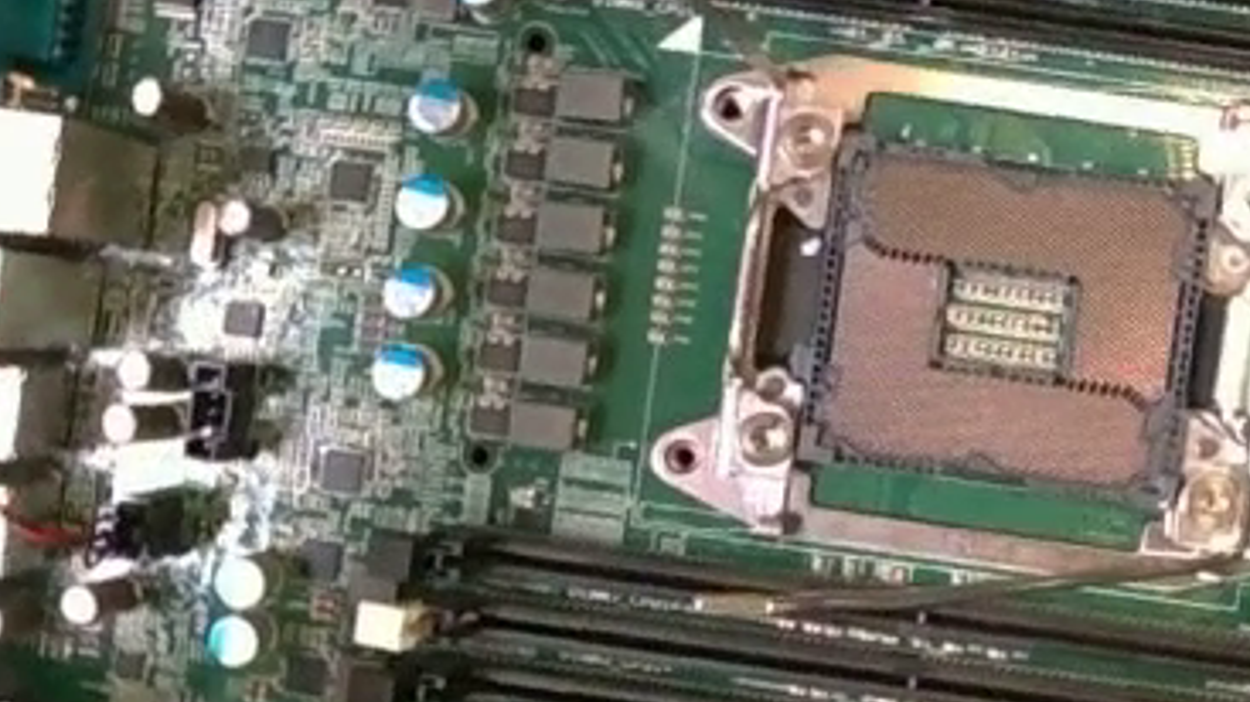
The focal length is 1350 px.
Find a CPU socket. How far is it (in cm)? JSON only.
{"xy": [955, 311], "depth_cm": 21.3}
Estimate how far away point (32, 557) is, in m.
0.213
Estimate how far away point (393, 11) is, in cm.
21.5
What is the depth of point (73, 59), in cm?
21.3
